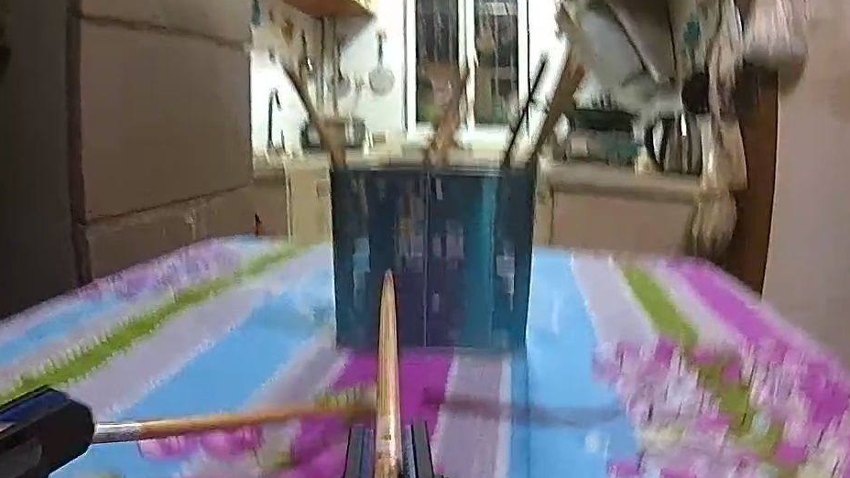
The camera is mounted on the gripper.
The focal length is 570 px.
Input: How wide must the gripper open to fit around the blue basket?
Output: Around 14.5 centimeters, I'd say.
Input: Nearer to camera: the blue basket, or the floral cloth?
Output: Going with the floral cloth.
